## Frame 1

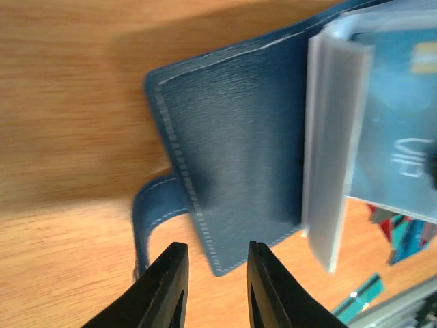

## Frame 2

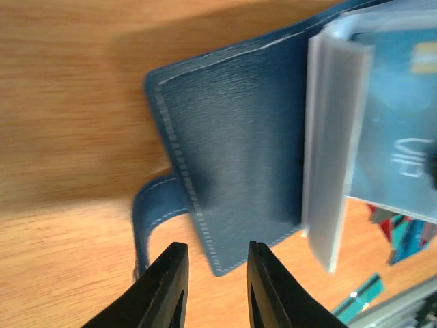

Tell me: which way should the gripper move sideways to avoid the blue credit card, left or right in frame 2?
Left.
